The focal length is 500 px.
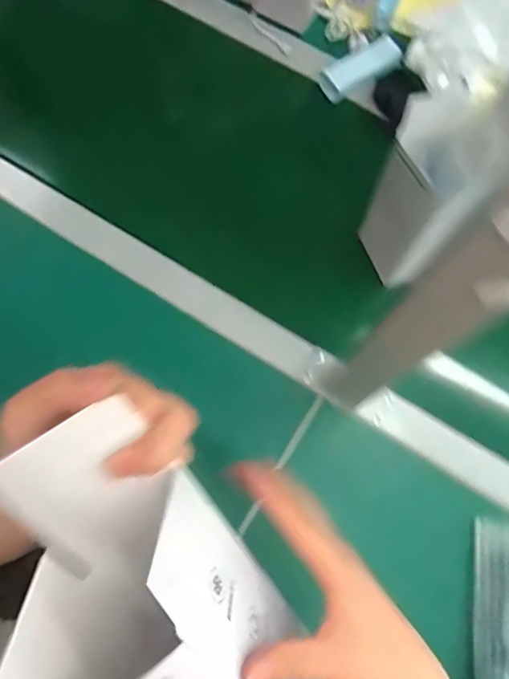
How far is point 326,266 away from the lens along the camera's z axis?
1.020 metres

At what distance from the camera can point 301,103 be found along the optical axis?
0.843 m

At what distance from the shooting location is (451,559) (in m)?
0.476

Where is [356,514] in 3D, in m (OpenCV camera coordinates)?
(0.105, 0.180, 0.514)

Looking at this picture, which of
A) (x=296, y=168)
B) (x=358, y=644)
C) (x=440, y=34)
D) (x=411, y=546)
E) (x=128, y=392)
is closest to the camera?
(x=128, y=392)

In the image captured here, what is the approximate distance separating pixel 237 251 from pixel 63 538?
2.585 feet

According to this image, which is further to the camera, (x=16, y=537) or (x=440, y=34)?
(x=440, y=34)

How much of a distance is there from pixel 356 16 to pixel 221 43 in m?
0.187

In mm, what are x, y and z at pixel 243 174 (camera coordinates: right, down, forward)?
(-19, -295, 895)

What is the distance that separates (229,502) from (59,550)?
11.27 inches

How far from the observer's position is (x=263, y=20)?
68.1 cm

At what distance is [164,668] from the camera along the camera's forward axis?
0.204 meters

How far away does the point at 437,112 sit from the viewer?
422 millimetres

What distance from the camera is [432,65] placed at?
23.85 inches

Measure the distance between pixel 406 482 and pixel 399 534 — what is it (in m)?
0.052

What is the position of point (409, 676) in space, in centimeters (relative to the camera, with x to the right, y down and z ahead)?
(7.9, 17.1, 25.4)

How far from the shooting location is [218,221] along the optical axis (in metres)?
0.934

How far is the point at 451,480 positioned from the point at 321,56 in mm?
538

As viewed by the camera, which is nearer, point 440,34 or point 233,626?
point 233,626

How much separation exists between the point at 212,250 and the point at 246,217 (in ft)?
0.293

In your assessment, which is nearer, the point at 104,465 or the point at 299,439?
the point at 104,465

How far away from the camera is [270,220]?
962mm

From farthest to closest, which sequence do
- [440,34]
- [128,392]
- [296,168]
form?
1. [296,168]
2. [440,34]
3. [128,392]
